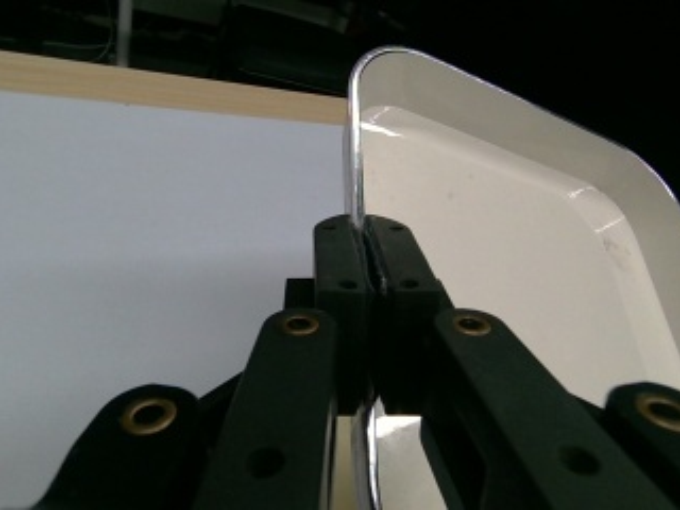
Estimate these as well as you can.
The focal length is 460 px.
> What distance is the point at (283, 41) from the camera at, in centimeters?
116.5 centimeters
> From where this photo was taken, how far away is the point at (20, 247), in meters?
0.222 meters
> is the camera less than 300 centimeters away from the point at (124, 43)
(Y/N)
Y
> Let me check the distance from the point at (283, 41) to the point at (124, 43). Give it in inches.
25.1 inches
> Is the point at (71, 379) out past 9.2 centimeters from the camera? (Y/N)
Y
